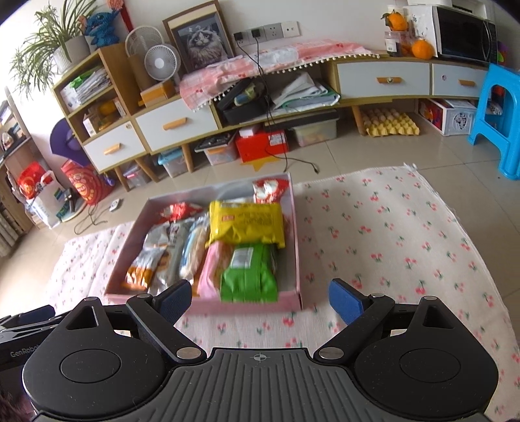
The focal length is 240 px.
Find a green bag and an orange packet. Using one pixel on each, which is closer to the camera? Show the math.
Green bag: pixel (250, 274), depth ≈ 22.7 cm
Orange packet: pixel (141, 271), depth ≈ 28.6 cm
Depths: 22.7 < 28.6
Closer to the camera: green bag
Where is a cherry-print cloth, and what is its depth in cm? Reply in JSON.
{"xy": [390, 234], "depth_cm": 28.1}
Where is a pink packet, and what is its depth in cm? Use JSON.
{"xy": [211, 269], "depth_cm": 25.2}
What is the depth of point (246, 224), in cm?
25.8
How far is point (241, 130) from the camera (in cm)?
105.6
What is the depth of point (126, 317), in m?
0.076
